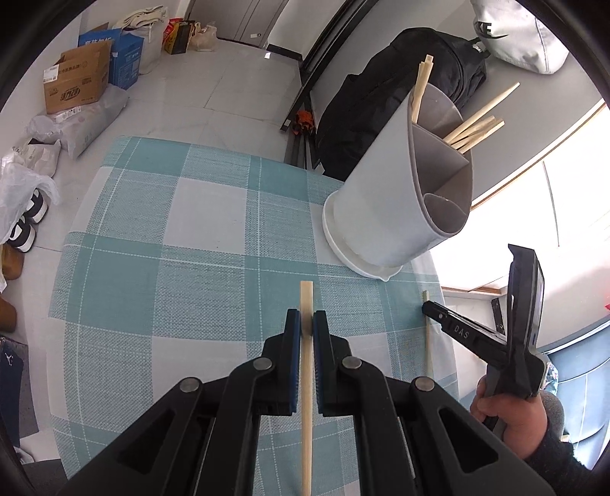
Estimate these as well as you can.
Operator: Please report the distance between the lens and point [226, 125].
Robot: 84.3 cm
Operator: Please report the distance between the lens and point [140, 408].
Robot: 10.6 cm
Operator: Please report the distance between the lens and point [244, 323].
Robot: 17.1 cm
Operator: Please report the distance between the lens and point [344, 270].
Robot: 23.9 cm
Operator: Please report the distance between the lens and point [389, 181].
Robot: 15.8 cm
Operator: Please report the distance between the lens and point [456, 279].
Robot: 78.3 cm
